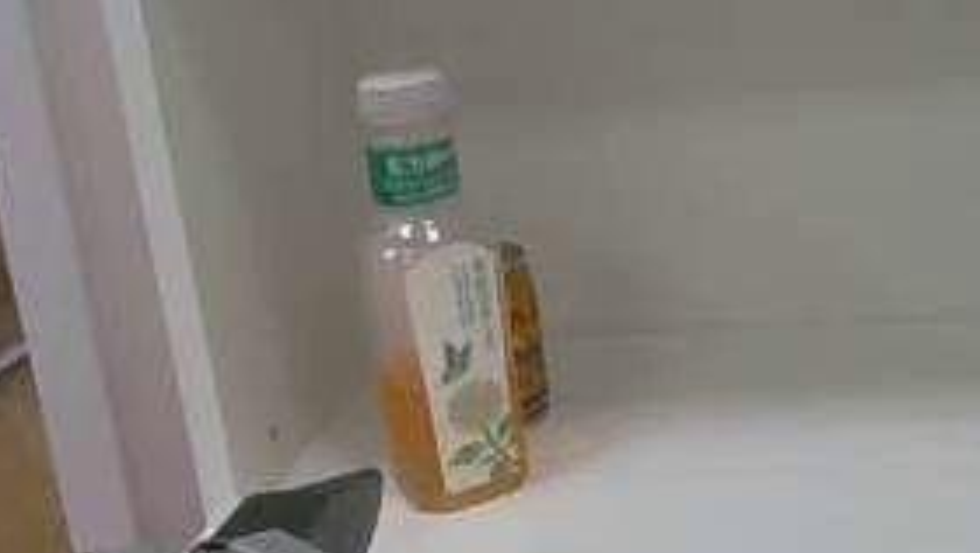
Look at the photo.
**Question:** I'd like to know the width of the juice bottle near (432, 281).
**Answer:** Probably around 6.0 cm.

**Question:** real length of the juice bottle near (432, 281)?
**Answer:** Roughly 20.4 cm at its longest.

